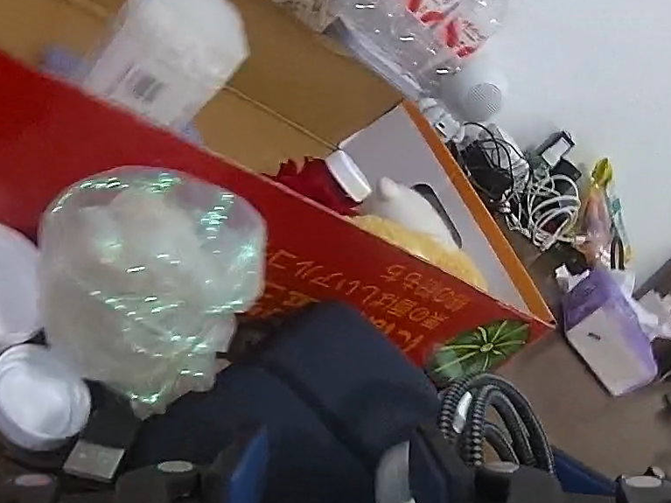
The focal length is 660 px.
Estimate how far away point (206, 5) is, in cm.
23.4
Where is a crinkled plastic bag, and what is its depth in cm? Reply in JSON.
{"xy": [149, 257], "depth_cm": 15.3}
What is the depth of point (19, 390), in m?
0.16
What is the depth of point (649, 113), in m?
0.91
